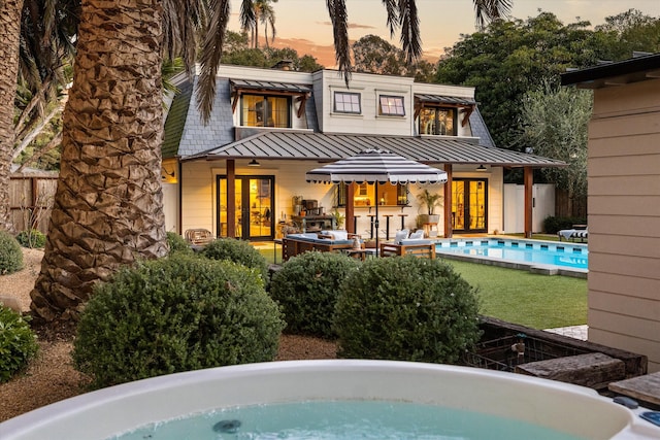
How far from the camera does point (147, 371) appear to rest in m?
4.21

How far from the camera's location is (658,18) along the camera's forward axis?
115 feet

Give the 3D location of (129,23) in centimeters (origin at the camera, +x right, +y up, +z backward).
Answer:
(-201, 197, -618)

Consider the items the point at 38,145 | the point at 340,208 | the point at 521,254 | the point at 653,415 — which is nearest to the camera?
the point at 653,415

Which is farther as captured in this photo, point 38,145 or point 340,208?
point 38,145

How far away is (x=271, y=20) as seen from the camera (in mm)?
16625

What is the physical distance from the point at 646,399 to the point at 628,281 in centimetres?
221

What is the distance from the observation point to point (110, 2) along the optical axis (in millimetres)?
6133

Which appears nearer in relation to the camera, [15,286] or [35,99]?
[15,286]

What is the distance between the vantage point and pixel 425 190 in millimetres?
24797

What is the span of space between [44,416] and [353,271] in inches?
112

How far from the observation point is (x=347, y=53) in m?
9.26

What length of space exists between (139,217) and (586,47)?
30.9 meters

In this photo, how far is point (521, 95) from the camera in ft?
102

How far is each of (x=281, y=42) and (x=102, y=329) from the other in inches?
1449

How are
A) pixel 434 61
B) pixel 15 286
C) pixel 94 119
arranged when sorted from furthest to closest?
pixel 434 61
pixel 15 286
pixel 94 119

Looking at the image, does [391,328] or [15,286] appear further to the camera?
[15,286]

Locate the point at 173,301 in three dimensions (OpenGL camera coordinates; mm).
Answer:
(-1103, -575, -4355)

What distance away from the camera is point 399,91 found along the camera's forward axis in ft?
78.8

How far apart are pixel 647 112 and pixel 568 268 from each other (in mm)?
7880

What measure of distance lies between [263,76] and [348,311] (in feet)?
58.5

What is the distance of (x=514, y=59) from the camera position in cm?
3108

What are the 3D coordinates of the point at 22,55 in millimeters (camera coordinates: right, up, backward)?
(-8992, 4820, -18016)
